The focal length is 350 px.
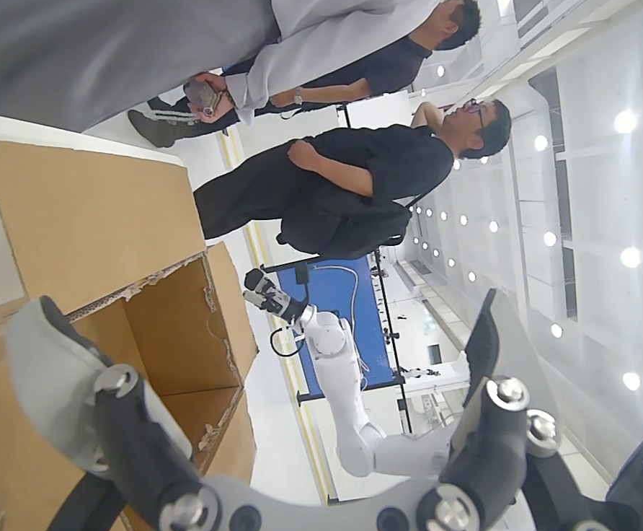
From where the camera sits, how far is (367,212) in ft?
4.238

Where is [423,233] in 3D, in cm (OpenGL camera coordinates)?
(205.7, 64.5, -699.8)

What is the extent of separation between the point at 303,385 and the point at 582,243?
3.480m

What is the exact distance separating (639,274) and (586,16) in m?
2.392

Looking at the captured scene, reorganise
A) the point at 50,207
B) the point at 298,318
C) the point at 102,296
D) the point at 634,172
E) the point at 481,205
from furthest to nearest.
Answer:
the point at 481,205, the point at 634,172, the point at 298,318, the point at 102,296, the point at 50,207

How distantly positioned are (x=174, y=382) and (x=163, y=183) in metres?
0.327

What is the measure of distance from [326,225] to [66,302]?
112.4 centimetres

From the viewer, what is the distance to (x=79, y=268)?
25.0 centimetres

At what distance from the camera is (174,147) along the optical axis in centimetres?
218.2

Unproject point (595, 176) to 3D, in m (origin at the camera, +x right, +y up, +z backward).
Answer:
(2.829, 0.922, -3.479)

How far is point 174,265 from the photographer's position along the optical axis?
0.398m

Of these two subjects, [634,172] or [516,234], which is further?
[516,234]

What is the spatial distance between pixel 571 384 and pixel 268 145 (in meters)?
4.709

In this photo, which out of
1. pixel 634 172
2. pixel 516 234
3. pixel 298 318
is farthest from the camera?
pixel 516 234

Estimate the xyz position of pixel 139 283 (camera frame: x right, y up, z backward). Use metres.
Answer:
(-0.180, -0.018, -0.338)

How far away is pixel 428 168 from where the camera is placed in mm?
1263

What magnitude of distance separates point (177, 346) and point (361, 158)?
989mm

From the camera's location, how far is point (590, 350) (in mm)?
3988

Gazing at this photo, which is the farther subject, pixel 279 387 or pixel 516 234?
pixel 516 234

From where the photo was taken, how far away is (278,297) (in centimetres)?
80.3

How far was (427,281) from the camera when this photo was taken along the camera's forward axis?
22.635 feet

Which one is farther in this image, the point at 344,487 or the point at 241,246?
the point at 344,487

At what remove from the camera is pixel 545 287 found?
456.6 centimetres
